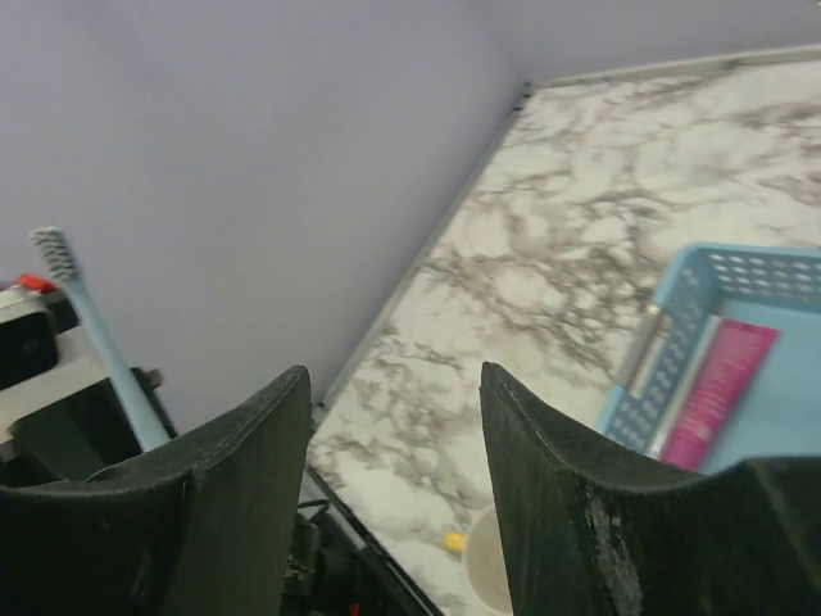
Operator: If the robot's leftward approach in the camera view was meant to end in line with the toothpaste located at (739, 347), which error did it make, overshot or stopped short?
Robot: overshot
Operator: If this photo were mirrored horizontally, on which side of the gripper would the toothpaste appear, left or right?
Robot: left
